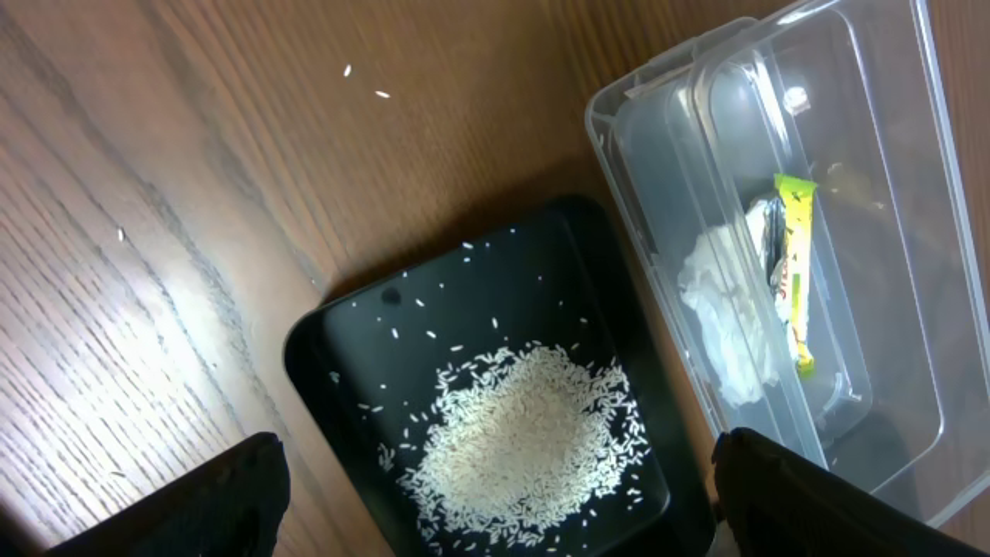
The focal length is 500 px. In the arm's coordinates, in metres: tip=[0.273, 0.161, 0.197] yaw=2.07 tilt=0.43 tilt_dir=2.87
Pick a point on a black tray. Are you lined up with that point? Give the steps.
Black tray: pixel (545, 280)
Spot straight below the gripper: (388, 284)
Gap right in the picture: about 0.098 m
Gap up in the picture: about -0.002 m
Picture right, in the arm's axes = (cos(yaw), sin(yaw)) = (cos(2.07), sin(2.07)) = (-0.479, 0.878)
Picture up, in the arm's axes = (-sin(yaw), cos(yaw)) = (-0.878, -0.479)
Move = gap right * picture right + gap up * picture up = 0.098 * (-0.479, 0.878) + (-0.002) * (-0.878, -0.479) = (-0.045, 0.087) m
New position = tip + move = (0.273, 0.161) + (-0.045, 0.087) = (0.228, 0.248) m
Distance to move = sqrt((-0.045)^2 + 0.087^2) = 0.098 m
Lined up (within 0.02 m)? 0.098 >= 0.02, so no
